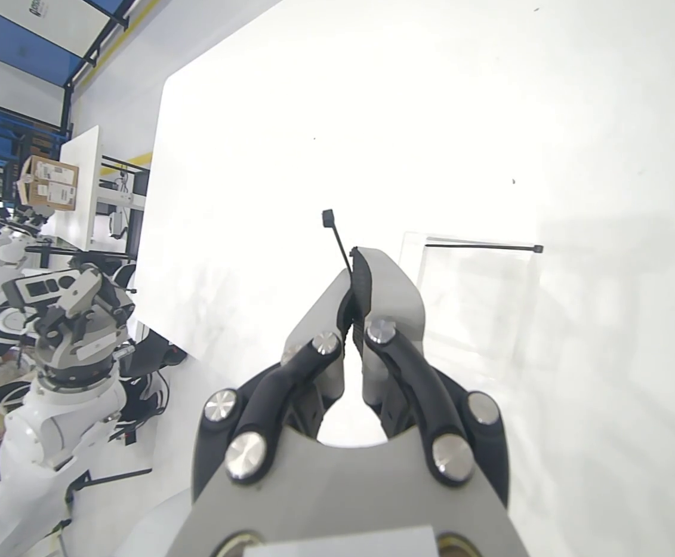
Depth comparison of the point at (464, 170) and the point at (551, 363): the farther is the point at (464, 170).
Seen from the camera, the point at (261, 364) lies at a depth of 387 mm.
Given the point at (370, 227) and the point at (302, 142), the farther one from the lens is the point at (302, 142).
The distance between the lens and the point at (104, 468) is 2731 mm.
